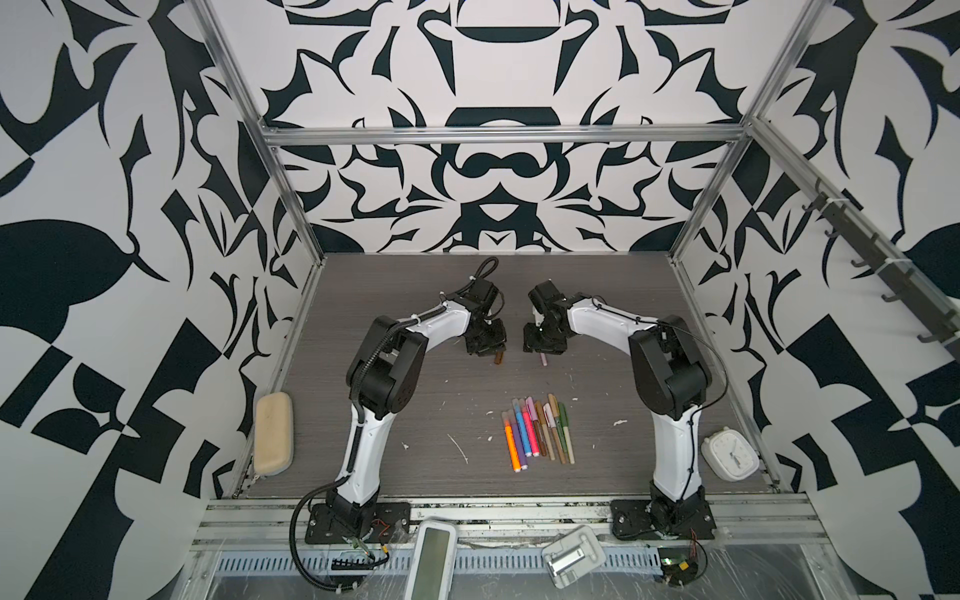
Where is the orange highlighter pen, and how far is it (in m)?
(511, 446), 0.841 m
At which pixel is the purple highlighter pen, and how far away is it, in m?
(519, 446), 0.840 m
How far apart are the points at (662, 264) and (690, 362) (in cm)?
75.0
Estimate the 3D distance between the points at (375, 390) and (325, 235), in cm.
81.5
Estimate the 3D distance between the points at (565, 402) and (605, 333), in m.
0.32
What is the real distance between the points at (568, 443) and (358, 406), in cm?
49.3
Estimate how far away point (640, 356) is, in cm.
55.5
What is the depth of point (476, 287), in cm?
84.8
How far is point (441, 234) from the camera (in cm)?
121.8
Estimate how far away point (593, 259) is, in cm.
124.2
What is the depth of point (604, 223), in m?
1.19
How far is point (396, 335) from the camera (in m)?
0.61
